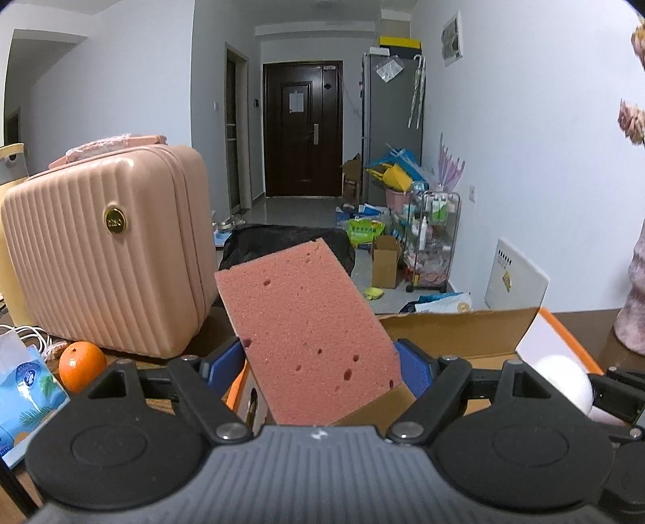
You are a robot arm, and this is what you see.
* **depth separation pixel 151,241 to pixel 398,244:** 1.8 metres
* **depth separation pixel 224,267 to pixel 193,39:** 0.7 metres
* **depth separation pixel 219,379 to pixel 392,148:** 2.5 metres
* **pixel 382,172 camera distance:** 2.5 metres
